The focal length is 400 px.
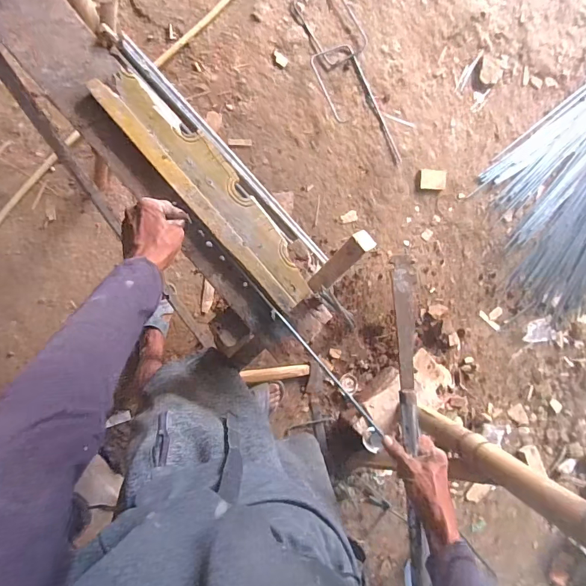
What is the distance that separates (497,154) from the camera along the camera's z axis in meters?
1.553

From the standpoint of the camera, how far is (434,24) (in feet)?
4.830

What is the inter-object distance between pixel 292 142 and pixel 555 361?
136.1 centimetres

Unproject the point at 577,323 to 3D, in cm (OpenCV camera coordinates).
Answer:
(116.6, 12.4, 163.0)

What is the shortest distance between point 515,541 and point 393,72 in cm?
194.4

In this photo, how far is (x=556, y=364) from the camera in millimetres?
1621

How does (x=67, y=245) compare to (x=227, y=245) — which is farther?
(x=67, y=245)

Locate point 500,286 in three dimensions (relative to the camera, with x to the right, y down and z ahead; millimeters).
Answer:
(811, -25, 1559)

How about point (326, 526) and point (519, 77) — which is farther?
point (519, 77)

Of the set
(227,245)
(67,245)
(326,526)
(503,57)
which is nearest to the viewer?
(326,526)

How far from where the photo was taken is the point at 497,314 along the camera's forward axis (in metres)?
1.566

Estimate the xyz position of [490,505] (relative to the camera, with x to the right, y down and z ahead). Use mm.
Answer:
(823, 886, 1663)

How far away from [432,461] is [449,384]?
993 millimetres

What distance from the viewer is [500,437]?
1615 mm

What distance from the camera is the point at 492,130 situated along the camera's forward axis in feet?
5.089

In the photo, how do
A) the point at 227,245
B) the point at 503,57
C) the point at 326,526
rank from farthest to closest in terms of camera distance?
1. the point at 503,57
2. the point at 227,245
3. the point at 326,526

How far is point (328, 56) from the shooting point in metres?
1.403

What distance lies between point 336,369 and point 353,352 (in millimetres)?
87

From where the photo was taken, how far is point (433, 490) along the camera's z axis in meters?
0.563

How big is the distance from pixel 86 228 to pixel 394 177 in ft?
3.609

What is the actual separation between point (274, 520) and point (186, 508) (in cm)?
10.2

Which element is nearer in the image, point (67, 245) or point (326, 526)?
point (326, 526)

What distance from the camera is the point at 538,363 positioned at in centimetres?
160.6
